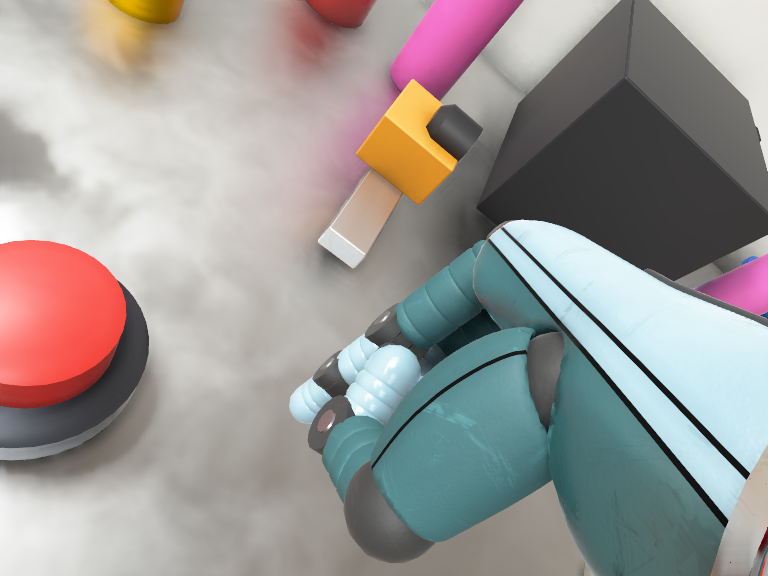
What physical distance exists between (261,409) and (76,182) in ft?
0.62

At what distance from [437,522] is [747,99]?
787 millimetres

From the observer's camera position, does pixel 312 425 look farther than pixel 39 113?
No

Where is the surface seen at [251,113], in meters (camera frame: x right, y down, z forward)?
(-0.115, -0.151, 0.447)

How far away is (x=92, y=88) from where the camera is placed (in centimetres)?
37.5

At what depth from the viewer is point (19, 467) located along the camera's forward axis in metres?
0.25

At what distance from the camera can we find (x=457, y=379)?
3.24 inches

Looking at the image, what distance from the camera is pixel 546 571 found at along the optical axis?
0.39m

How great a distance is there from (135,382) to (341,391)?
16.7 cm

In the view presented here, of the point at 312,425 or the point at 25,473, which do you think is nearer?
the point at 312,425

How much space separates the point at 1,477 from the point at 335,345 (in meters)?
0.21

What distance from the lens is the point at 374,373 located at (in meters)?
0.12

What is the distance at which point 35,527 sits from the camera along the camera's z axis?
0.25 m

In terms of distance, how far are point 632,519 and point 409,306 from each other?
0.08 metres

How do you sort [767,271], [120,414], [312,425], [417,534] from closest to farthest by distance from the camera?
[417,534] < [312,425] < [120,414] < [767,271]

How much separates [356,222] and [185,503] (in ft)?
0.73

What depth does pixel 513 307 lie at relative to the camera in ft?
0.31

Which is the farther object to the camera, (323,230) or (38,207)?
(323,230)

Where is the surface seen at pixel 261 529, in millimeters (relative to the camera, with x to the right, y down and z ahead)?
(-71, 140, 298)

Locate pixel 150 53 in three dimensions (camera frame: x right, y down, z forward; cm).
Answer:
(-18.9, -19.0, 41.8)

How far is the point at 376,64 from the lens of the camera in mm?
585

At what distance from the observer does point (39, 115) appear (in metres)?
0.34

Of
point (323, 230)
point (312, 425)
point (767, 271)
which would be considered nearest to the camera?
point (312, 425)
